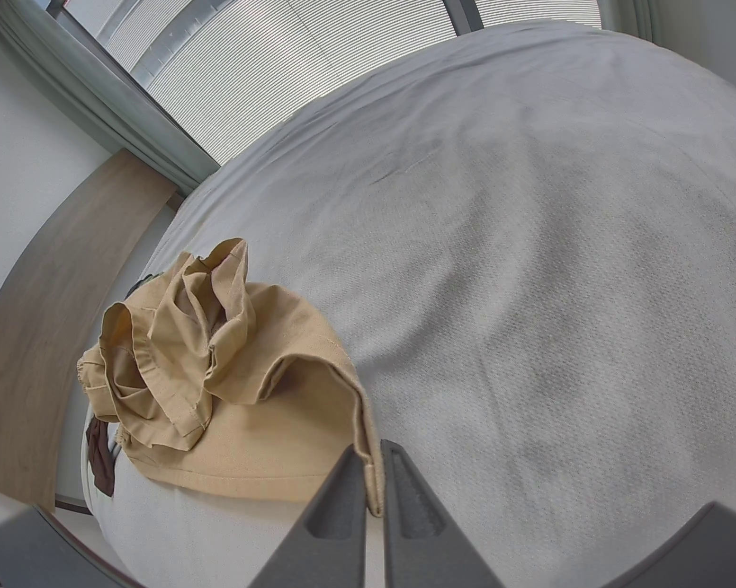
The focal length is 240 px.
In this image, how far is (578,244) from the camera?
106 millimetres

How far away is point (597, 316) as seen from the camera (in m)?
0.09

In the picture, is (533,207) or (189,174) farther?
(189,174)

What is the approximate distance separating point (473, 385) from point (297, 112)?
3.771 ft

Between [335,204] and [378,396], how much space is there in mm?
198

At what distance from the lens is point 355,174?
0.26 m

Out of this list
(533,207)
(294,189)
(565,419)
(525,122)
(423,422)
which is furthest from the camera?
(294,189)

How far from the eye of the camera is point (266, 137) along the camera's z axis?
835 millimetres

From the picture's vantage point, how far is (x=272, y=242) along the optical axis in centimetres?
27.7

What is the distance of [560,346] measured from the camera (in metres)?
0.09

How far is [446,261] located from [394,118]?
286mm

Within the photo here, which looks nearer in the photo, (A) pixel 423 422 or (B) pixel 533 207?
(A) pixel 423 422

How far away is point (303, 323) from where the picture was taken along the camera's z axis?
0.14m

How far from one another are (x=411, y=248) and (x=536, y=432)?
0.425ft

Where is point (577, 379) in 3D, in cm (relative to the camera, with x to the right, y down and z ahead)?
(8.9, 3.4, 8.0)

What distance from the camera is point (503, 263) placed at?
0.411ft

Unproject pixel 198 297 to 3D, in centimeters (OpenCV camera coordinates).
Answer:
(-14.4, 0.1, 18.4)

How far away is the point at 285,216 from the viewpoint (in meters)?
0.29

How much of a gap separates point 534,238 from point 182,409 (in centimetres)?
27.8

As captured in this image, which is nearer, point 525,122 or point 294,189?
point 525,122

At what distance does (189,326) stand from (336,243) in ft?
0.47

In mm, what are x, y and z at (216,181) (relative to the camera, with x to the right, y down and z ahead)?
(-604, -458, 850)

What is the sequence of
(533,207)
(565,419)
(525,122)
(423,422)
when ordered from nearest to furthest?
1. (565,419)
2. (423,422)
3. (533,207)
4. (525,122)
